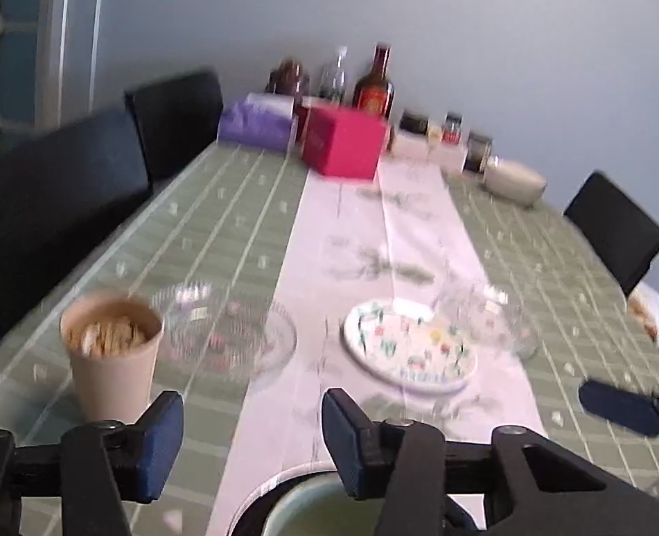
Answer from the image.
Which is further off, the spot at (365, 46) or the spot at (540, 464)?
I think the spot at (365, 46).

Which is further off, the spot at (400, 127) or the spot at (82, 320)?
I think the spot at (400, 127).

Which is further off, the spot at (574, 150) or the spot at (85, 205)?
I think the spot at (574, 150).

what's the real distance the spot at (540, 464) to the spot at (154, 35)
approx 1.39 m

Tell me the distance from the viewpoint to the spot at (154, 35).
I'd say 1.22 m.

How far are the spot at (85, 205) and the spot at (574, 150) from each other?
It comes to 1.22 m.

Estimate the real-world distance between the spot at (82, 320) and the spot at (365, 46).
Estimated: 1.08 m.

